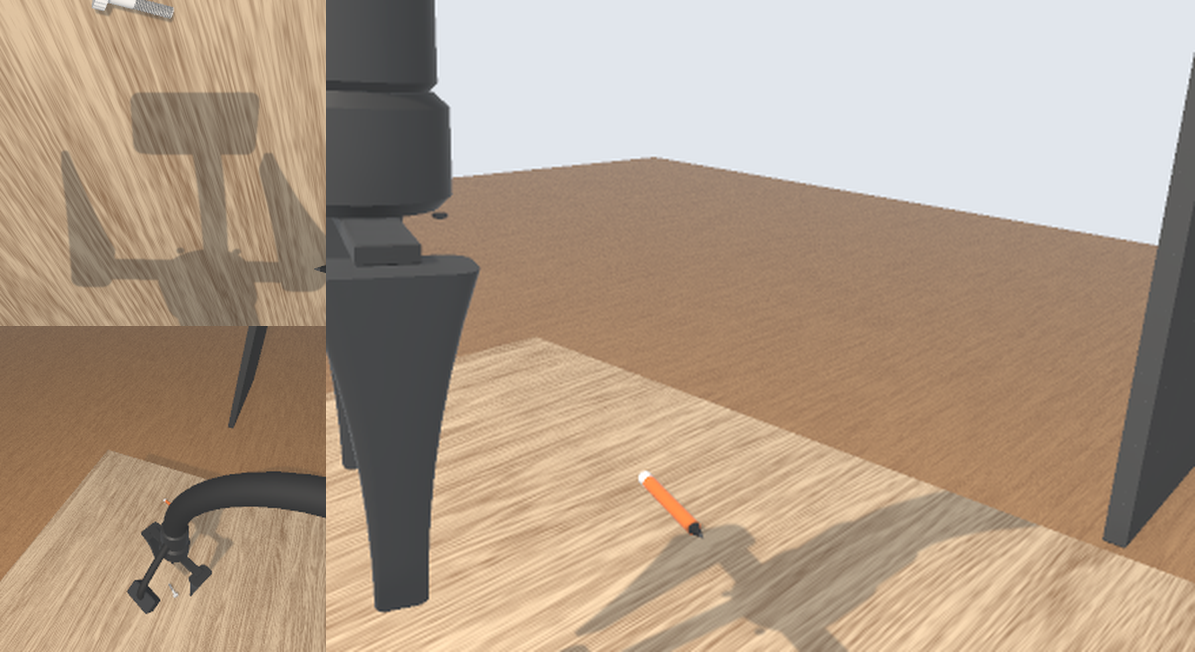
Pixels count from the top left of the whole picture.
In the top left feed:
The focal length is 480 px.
Please tell me the depth of the bolt near 126,0 as seen from the camera.
[A] 1.611 meters
[B] 0.431 meters
[C] 0.833 meters
[D] 0.223 meters
D
In this picture, how far from the camera is the spot at pixel 1,59?
[A] 0.166 meters
[B] 0.113 meters
[C] 0.245 meters
C
Distance of the spot at pixel 186,173 relative to the bolt near 126,0?
[A] 0.079 meters
[B] 0.211 meters
[C] 0.129 meters
C
Check if the spot at pixel 304,231 is closer to camera than the spot at pixel 186,173.
[A] Yes
[B] No
B
Tell me which of the spot at pixel 80,93 and the spot at pixel 183,198 is more distant from the lens.
[A] the spot at pixel 80,93
[B] the spot at pixel 183,198
B
How far off is the spot at pixel 171,169 from whoever took this picture?
[A] 0.073 meters
[B] 0.313 meters
[C] 0.151 meters
[D] 0.650 meters
B
Between the spot at pixel 80,93 and the spot at pixel 318,164, what's the distance?
[A] 0.156 meters
[B] 0.334 meters
A
Depth to the spot at pixel 318,164, please.
[A] 0.323 meters
[B] 0.187 meters
A
